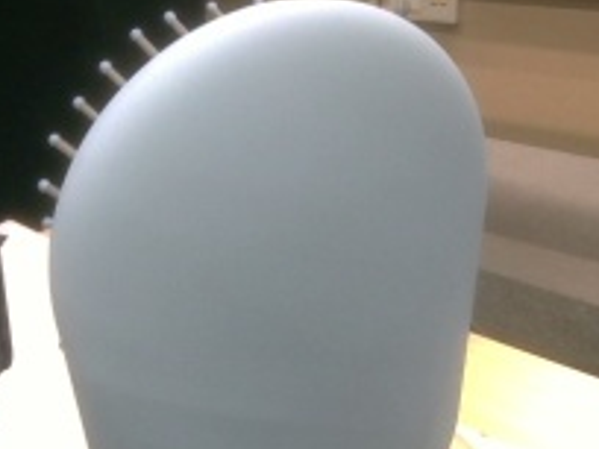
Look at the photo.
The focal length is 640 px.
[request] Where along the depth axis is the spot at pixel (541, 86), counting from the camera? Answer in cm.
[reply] It's about 155.5 centimeters away.
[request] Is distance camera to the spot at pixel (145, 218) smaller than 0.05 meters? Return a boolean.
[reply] False
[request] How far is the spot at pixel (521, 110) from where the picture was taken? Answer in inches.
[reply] Approximately 63.2 inches.
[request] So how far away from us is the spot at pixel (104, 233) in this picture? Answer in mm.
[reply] It's 74 millimeters away.
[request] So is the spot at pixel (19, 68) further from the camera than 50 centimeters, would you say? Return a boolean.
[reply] True
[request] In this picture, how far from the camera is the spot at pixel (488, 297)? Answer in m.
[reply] That's 1.666 meters.
